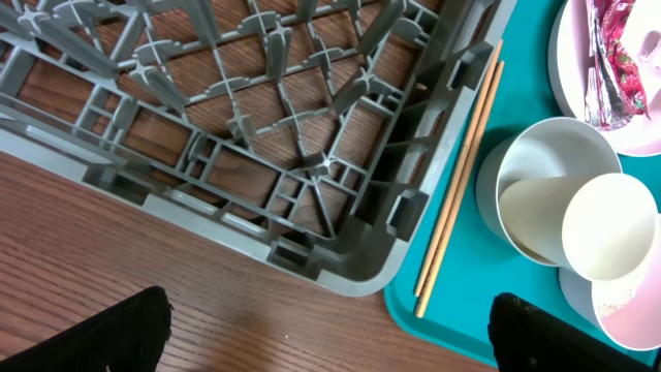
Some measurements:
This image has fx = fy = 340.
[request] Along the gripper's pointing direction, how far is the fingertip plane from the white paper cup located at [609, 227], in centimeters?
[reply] Along the tool axis, the white paper cup located at [609, 227] sits beyond the tool tip by 12.2 centimeters.
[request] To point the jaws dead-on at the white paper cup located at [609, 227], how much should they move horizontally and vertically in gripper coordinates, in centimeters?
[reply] The sideways and vertical offset from the gripper's axis to the white paper cup located at [609, 227] is 19.1 centimeters to the right and 5.3 centimeters down.
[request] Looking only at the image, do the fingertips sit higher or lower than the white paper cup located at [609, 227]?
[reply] The fingertips are lower in the image.
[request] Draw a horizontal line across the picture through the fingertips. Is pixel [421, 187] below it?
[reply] No.
